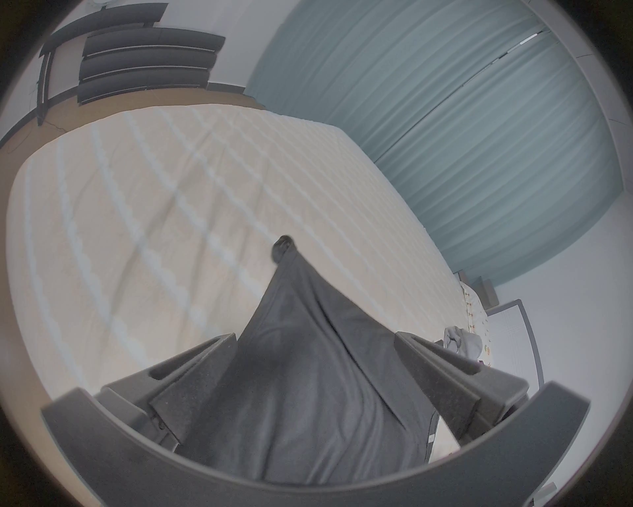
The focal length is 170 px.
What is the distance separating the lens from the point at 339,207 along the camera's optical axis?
433 millimetres

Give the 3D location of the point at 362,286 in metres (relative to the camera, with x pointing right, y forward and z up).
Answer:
(0.097, 0.342, -0.069)

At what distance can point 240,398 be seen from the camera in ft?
0.446

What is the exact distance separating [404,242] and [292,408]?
2.101 ft

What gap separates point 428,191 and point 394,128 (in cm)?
55.9

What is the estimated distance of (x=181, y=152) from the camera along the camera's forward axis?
0.725 ft

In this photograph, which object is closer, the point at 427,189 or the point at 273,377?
the point at 273,377

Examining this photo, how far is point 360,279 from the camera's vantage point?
347 mm

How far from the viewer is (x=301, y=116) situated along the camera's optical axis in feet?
4.303

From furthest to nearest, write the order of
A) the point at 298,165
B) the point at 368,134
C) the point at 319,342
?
the point at 368,134
the point at 298,165
the point at 319,342

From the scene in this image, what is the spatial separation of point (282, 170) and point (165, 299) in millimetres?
336

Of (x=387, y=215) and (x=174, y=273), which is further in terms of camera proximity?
(x=387, y=215)

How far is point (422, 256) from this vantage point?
2.328ft

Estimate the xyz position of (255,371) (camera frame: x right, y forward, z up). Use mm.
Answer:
(-66, 160, -131)

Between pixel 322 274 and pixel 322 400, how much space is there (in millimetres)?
191

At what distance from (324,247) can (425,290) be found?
1.547ft

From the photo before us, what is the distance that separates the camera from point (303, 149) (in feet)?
1.597

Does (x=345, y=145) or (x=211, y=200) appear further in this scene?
(x=345, y=145)

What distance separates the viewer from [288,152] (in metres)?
0.421

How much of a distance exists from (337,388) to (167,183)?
1.260 ft

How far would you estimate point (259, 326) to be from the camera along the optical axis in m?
0.188

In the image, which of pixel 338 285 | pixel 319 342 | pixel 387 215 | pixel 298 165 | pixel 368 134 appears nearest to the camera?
pixel 319 342

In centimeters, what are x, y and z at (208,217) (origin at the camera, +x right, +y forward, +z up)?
(-14.9, 21.1, 5.0)
